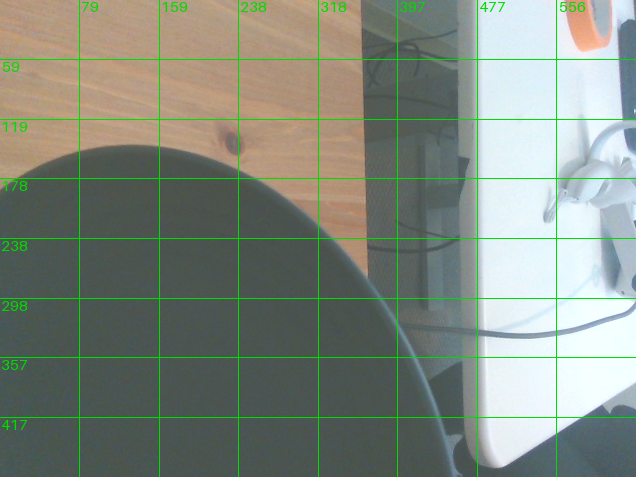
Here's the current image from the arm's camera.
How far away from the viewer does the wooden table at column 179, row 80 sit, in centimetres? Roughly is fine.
32 cm.
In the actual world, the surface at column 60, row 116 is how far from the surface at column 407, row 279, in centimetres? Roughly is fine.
172 cm.
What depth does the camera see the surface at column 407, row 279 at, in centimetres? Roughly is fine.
193 cm.
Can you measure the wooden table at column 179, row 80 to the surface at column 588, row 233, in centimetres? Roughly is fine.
60 cm.
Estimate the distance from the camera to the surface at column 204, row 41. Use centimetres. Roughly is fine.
33 cm.
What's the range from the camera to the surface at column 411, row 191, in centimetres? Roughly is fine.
197 cm.
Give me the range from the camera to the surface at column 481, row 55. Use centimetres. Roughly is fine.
55 cm.
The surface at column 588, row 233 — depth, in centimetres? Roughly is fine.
76 cm.
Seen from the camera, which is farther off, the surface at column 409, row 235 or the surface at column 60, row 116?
The surface at column 409, row 235.
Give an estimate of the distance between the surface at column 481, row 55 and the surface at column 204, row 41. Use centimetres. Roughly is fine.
31 cm.
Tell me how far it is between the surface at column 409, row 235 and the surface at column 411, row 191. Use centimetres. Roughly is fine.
15 cm.
